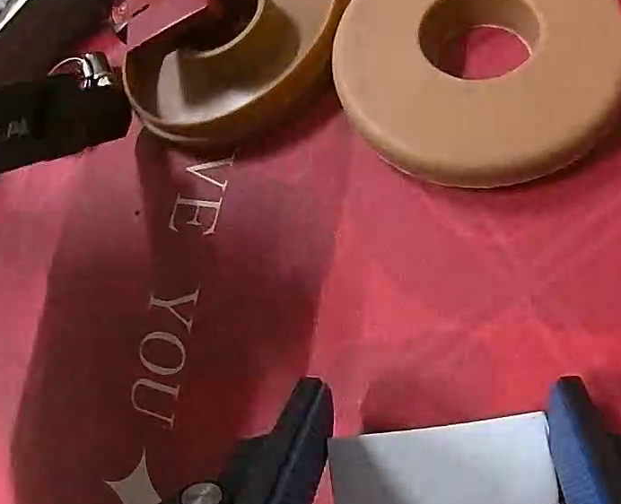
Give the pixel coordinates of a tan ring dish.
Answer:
(233, 39)

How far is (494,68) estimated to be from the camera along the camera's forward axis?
14.7 cm

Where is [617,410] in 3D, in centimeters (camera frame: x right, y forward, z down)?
(7.1, 11.3, 3.8)

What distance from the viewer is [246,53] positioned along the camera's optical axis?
16.8cm

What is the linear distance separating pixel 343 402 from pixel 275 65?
105 mm

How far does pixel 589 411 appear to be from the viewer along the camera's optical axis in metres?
0.09

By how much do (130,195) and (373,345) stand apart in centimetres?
10.0

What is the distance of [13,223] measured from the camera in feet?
0.68

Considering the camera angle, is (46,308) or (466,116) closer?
(466,116)

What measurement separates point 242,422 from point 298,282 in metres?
0.04

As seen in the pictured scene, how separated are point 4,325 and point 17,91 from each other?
109 millimetres

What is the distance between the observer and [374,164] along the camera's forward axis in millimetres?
153

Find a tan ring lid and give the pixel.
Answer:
(485, 71)

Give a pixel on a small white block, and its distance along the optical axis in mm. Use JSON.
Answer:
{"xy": [446, 485], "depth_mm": 104}

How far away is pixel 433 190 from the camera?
144mm

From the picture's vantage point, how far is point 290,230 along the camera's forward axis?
0.16m

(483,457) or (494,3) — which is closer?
(483,457)

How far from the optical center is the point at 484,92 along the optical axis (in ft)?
0.43

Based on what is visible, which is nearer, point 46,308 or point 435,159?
point 435,159

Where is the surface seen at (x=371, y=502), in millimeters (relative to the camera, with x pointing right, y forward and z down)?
(11, 106, 52)
